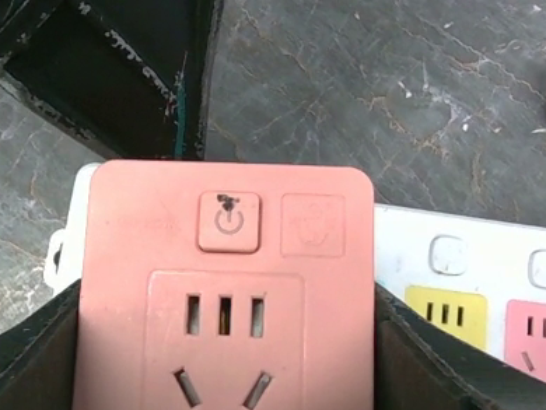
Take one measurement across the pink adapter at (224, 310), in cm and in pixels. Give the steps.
Actual span ~ 5.7 cm
Endpoints: (80, 304), (372, 317)
Apparent span = sqrt((372 - 80)**2 + (317 - 304)**2) = 292 px
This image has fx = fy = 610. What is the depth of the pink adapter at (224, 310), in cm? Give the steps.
Depth = focal length * actual span / apparent span = 610 * 5.7 / 292 = 11.9 cm
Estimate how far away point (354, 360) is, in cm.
11.6
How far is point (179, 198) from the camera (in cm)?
12.3
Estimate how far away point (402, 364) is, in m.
0.104
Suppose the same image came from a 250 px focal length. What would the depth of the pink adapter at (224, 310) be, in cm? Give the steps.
Depth = focal length * actual span / apparent span = 250 * 5.7 / 292 = 4.9 cm
